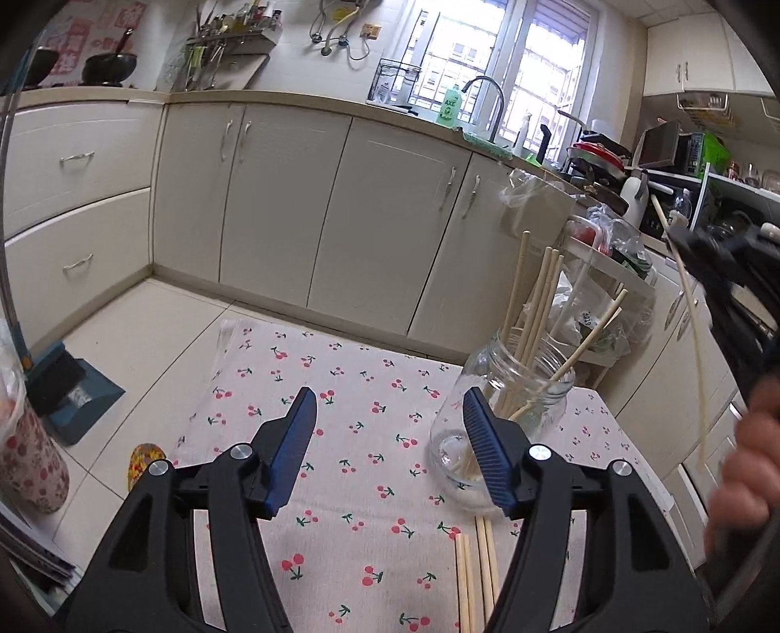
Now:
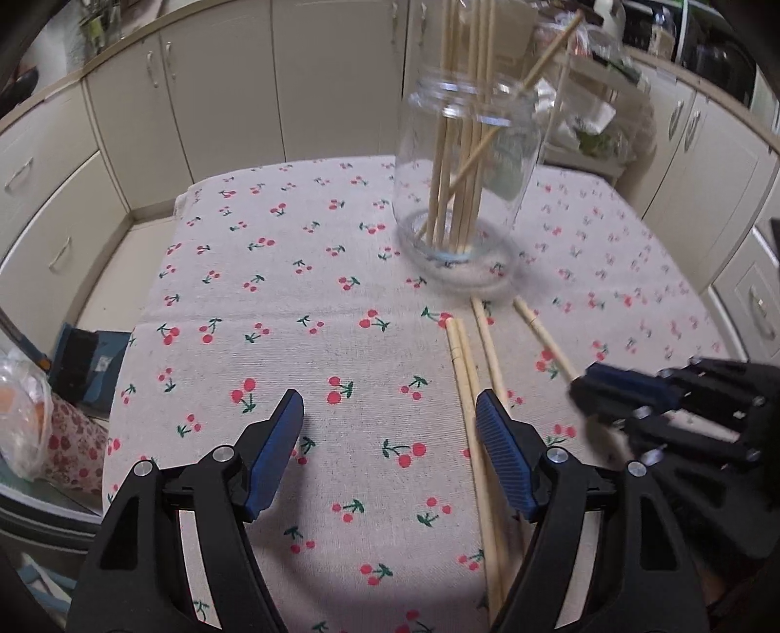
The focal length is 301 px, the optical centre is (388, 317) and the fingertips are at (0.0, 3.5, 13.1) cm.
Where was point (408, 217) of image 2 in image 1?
[437, 437]
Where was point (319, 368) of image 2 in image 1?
[357, 559]
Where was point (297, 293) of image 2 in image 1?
[342, 492]
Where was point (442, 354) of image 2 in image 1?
[449, 559]
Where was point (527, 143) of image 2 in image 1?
[554, 415]
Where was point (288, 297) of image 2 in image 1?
[334, 494]
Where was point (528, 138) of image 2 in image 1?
[555, 413]
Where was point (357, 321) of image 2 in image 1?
[389, 526]
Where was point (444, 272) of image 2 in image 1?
[458, 493]
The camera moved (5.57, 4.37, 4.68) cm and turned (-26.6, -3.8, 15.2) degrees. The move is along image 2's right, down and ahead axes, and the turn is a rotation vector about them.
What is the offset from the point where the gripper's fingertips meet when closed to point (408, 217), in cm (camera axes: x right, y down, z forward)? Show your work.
Same point in image 1: (437, 437)
Lens distortion: too large to triangulate
Depth ≈ 19.1 cm
Right of the camera ≈ 1.4 cm
Down from the camera ≈ -6.6 cm
Offset = (right, down, depth) − fingertips = (1.4, -6.6, 19.1) − (0.0, 3.5, 13.1) = (1.4, -10.1, 6.0) cm
Between the fingers? no
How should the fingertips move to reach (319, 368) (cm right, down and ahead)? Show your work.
Same point in image 1: (357, 559)
Lens distortion: too large to triangulate
Depth ≈ 14.3 cm
Right of the camera = (x − centre x) × depth / focal length = (319 − 388) × 14.3 / 301 = -3.3 cm
Down from the camera = (y − centre y) × depth / focal length = (368 − 317) × 14.3 / 301 = 2.4 cm
Offset = (right, down, depth) − fingertips = (-3.3, 2.4, 14.3) − (0.0, 3.5, 13.1) = (-3.3, -1.1, 1.2) cm
Between the fingers? maybe
